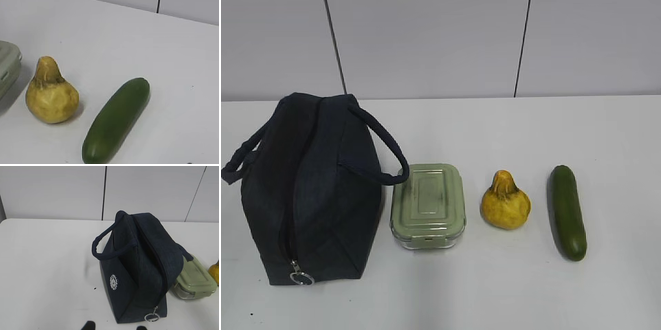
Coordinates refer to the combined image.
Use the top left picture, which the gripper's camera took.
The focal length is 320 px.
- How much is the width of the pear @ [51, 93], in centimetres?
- approx. 6.2 cm
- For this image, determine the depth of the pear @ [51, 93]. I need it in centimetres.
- approx. 42.4 cm
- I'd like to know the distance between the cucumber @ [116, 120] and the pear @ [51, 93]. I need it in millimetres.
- approx. 92 mm
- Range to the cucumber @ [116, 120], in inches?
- approx. 16.9 in
